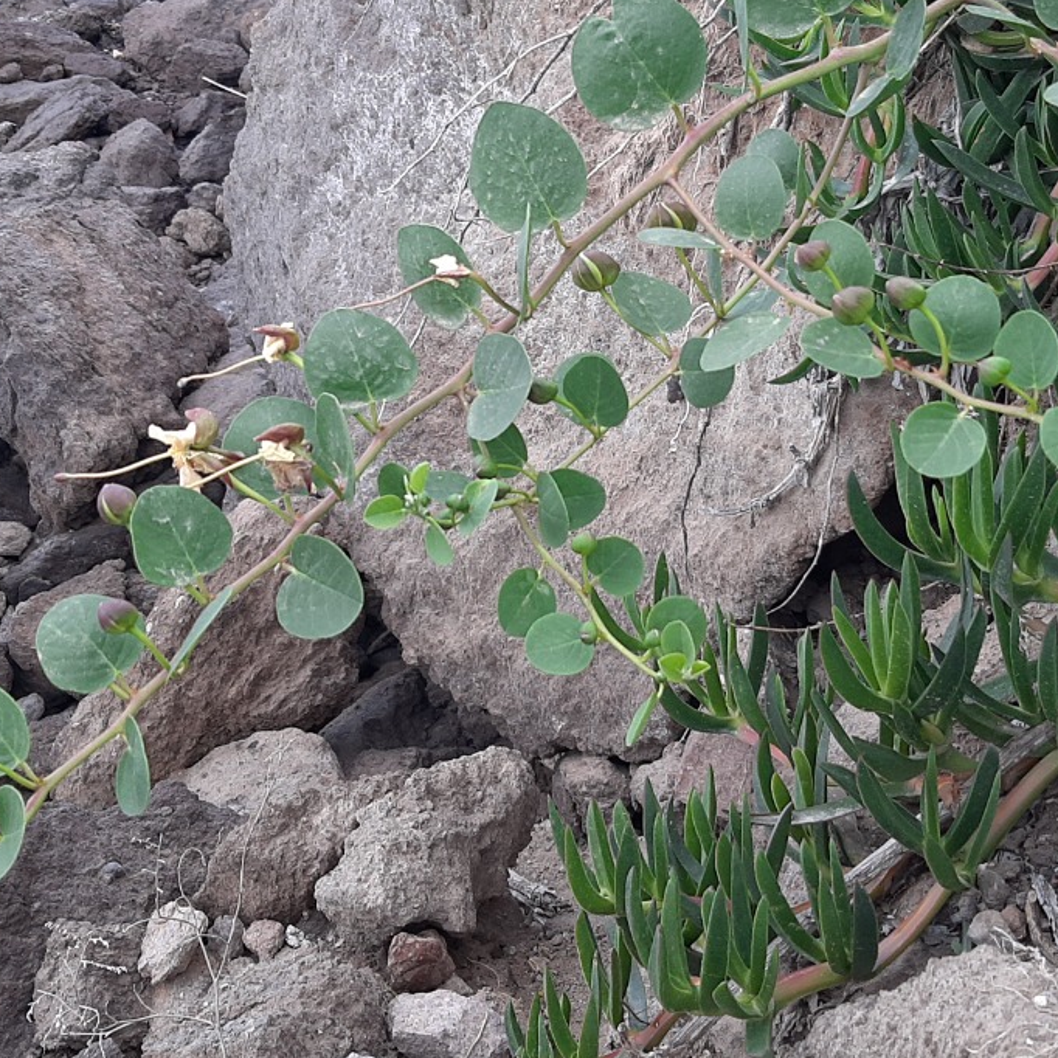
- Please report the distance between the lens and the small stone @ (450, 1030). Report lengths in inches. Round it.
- roughly 42 in
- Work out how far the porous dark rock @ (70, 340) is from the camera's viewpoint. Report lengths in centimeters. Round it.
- roughly 190 cm
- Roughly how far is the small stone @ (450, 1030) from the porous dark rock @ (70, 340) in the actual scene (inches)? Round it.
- roughly 37 in
